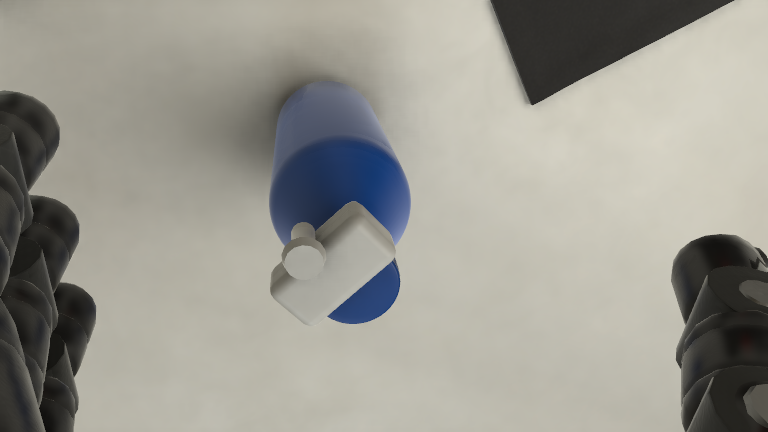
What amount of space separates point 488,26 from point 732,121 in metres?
0.20

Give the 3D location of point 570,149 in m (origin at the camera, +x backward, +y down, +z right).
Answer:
(-0.431, -0.048, 0.134)

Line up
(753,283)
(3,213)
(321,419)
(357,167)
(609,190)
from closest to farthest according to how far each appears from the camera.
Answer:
(3,213), (753,283), (357,167), (609,190), (321,419)

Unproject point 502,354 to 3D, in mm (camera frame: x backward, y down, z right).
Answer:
(-496, 114, 98)

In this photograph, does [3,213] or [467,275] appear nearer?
[3,213]

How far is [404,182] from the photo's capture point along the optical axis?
0.27m

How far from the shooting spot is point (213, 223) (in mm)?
417

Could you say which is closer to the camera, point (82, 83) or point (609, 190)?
point (82, 83)

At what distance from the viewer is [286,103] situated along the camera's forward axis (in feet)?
1.24

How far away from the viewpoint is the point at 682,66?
0.42 meters

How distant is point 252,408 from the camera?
1.585 feet

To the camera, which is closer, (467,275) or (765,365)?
(765,365)

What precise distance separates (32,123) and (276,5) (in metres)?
0.28

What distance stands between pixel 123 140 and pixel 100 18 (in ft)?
0.24

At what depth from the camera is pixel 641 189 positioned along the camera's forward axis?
1.482ft

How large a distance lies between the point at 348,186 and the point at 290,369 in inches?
10.67

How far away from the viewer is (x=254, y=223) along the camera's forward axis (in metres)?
0.42

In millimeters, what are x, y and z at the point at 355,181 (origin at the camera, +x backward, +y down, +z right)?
(-247, -14, -12)

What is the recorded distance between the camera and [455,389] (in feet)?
1.65

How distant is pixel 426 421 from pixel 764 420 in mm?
455

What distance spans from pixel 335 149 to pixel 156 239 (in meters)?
0.21

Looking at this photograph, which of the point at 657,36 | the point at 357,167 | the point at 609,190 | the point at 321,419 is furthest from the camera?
the point at 321,419

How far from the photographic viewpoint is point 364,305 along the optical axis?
214mm
